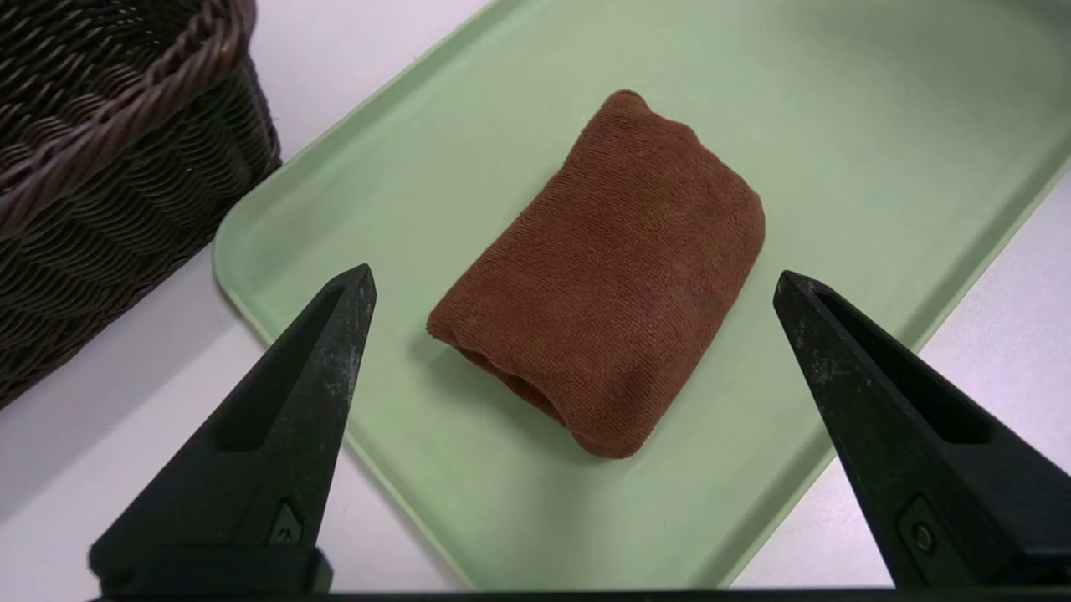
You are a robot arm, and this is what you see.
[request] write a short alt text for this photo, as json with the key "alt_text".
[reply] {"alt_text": "a gripper's open jaws above a folded brown cloth on a green tray, with a dark woven basket nearby"}
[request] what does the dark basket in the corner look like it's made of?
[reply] it looks like woven wicker or a wicker-like plastic.
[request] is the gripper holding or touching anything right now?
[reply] no, its jaws are open and not holding anything.
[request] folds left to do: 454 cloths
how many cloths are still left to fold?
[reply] 454 cloths
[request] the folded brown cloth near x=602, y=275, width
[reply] I'd say 118mm.
